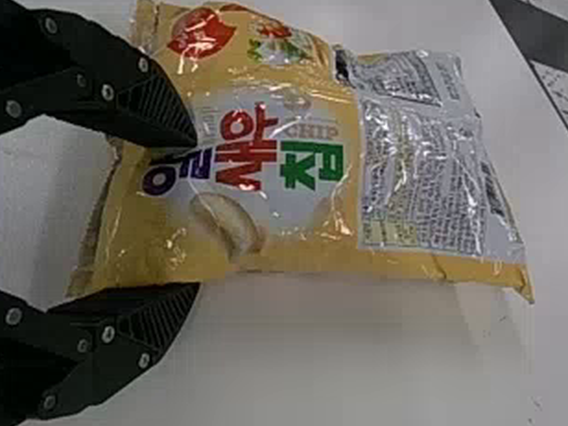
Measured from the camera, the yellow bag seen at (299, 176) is 0.191 m away.
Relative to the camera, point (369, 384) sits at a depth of 0.202 m.
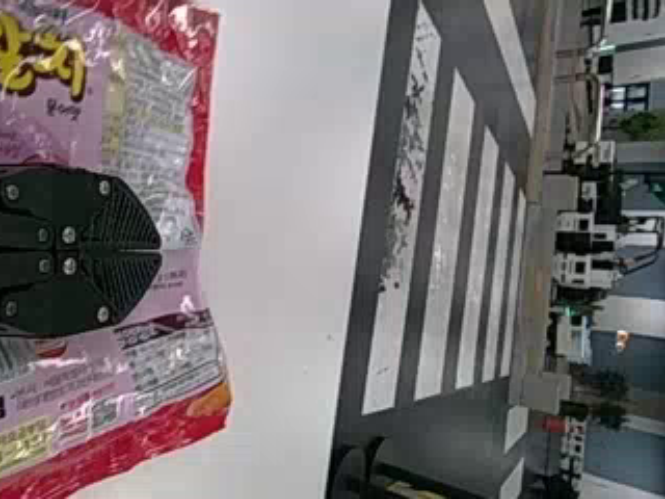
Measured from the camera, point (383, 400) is 2.475 m away.
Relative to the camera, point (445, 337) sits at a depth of 3.349 m.
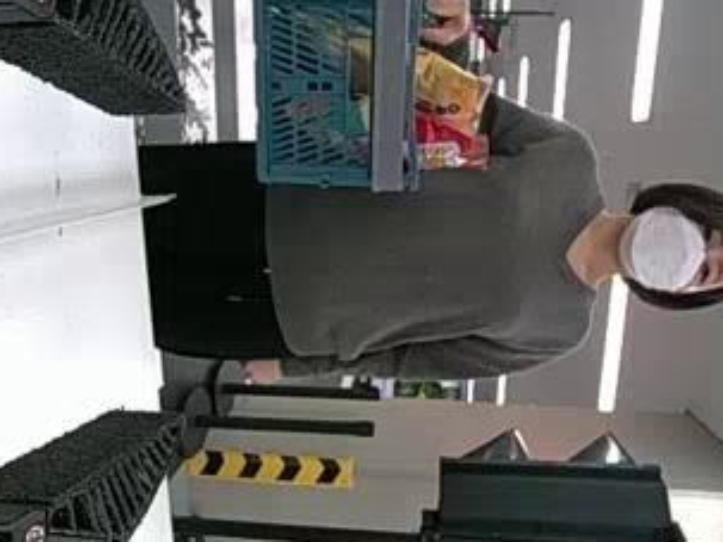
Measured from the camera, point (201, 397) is 2.576 m away.
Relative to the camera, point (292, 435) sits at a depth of 2.747 m.
